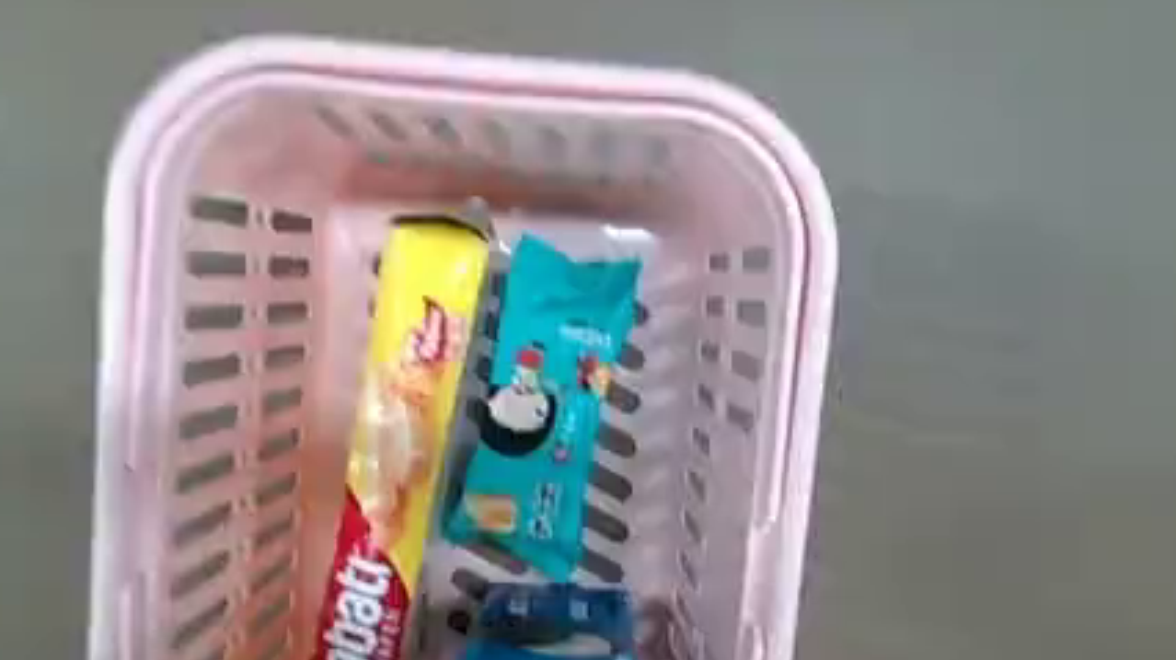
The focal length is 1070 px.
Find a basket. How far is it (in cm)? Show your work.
Position in the image: (161, 379)
Opposite edges: (94, 499), (803, 563)
Size in the image = sqrt((803 - 94)**2 + (563 - 499)**2) = 712 px
Real size ~ 19.8 cm
Depth = focal length * real size / size in the image = 1070 * 19.8 / 712 = 29.8 cm
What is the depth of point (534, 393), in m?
0.41
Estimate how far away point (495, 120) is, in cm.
30.0
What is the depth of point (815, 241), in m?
0.29
